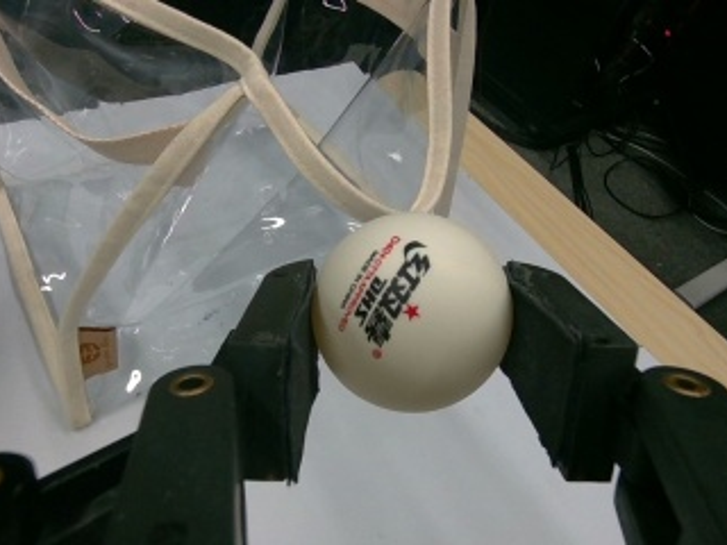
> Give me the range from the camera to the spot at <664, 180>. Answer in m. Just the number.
1.599
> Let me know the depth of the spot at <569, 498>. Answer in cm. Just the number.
27.7
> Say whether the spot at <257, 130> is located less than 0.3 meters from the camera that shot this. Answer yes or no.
no
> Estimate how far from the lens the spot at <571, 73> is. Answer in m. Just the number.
1.456
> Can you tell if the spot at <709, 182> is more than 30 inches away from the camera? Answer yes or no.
yes
